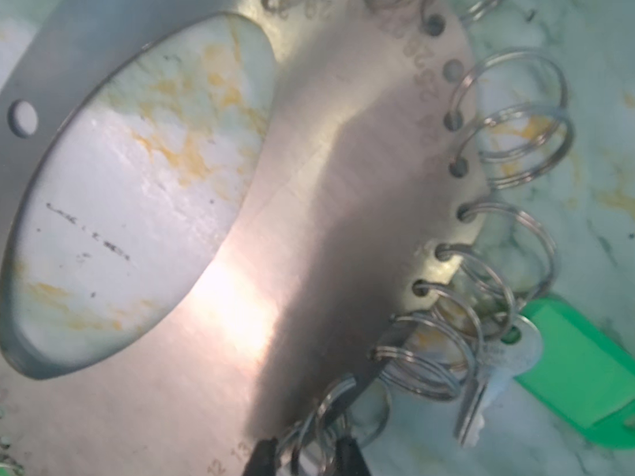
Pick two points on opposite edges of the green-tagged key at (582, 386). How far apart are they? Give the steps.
Physical span ≈ 2.2 cm
Edge pixels: (558, 416), (617, 344)
Apparent span = √((617 - 558)² + (416 - 344)²) = 93 px
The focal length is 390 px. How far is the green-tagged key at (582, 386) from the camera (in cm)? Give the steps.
Distance = focal length · physical span / apparent span = 390 · 2.2 / 93 = 9.2 cm
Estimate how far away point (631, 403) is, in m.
0.096
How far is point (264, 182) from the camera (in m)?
0.096
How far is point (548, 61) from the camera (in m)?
0.085
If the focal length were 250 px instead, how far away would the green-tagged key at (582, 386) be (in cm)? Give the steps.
Distance = focal length · physical span / apparent span = 250 · 2.2 / 93 = 5.9 cm
